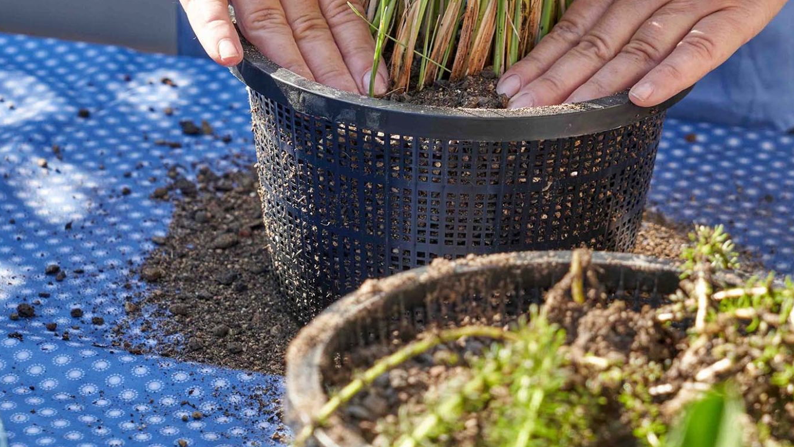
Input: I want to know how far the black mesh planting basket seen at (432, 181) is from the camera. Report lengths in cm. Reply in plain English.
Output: Approximately 88.9 cm.
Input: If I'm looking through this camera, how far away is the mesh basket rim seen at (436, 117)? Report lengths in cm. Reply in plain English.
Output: That's 86.6 cm.
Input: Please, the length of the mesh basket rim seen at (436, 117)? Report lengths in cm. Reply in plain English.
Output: Around 21.1 cm, longest side.
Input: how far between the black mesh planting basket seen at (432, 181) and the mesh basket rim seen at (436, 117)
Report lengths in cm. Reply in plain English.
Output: It's about 3.9 cm.
